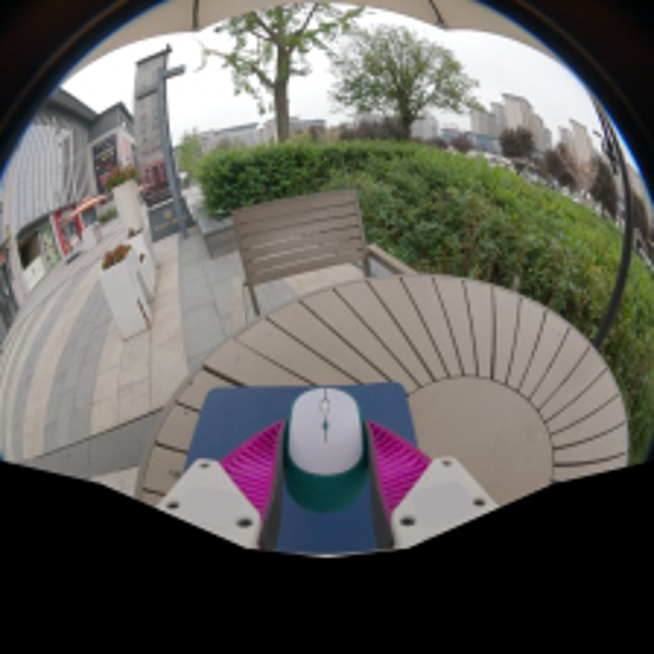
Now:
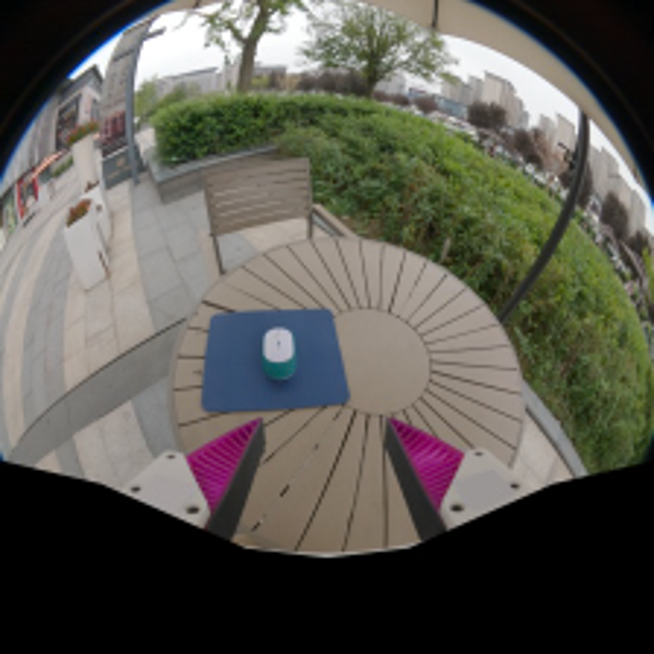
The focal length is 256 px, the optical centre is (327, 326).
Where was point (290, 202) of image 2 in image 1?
[340, 245]
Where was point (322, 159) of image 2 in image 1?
[373, 204]
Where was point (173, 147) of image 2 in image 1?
[218, 199]
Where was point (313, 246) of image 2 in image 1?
[371, 287]
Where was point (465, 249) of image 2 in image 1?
[535, 286]
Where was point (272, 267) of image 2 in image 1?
[311, 318]
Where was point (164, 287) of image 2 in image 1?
[207, 344]
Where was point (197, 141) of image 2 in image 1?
[242, 193]
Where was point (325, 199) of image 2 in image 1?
[381, 249]
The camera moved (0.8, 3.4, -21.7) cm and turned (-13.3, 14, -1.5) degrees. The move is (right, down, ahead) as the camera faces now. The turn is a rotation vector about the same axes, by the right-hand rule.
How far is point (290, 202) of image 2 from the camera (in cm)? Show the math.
In image 1: (340, 245)
Lens distortion: too large to triangulate
Depth by eye: about 103.3 cm
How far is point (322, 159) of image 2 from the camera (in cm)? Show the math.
In image 1: (373, 204)
Lens distortion: too large to triangulate
Depth by eye: about 206.6 cm
